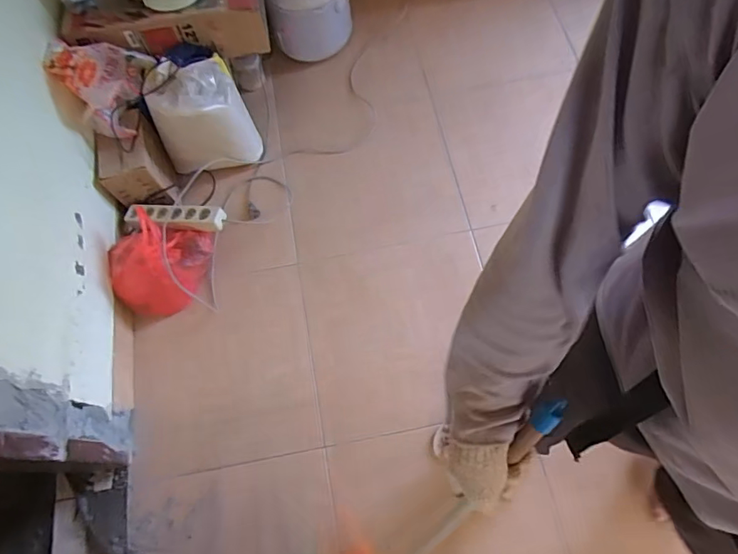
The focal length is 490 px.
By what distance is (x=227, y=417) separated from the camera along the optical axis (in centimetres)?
119.3

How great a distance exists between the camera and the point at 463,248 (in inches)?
53.77

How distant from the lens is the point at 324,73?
1.61m

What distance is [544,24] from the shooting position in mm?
1660

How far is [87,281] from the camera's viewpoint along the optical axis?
3.707 ft

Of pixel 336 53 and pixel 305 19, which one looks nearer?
pixel 305 19

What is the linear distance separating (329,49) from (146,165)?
2.320ft

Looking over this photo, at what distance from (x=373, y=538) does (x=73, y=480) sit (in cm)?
72.6

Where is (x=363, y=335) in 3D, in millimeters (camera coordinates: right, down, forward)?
(-14, 154, 1295)

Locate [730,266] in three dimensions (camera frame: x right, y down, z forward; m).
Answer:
(0.154, -0.005, 0.210)

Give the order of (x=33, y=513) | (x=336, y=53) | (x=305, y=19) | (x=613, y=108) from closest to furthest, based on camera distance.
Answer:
(x=613, y=108) → (x=33, y=513) → (x=305, y=19) → (x=336, y=53)

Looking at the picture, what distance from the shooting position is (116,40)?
47.81 inches

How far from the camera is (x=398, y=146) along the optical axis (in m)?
1.54

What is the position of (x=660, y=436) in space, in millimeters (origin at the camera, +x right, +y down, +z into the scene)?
(237, 129, 400)

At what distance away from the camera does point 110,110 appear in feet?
3.91

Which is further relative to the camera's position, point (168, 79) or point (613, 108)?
point (168, 79)

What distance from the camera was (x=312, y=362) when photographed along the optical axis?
1.25 meters

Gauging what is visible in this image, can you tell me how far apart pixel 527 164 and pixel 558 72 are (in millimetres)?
349

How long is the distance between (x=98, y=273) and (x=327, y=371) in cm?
60.0

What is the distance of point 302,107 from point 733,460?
4.912 feet

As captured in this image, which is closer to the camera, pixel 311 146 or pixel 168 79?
pixel 168 79

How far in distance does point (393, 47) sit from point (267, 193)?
666 millimetres

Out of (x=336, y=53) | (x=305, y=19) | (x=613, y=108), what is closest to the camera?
(x=613, y=108)
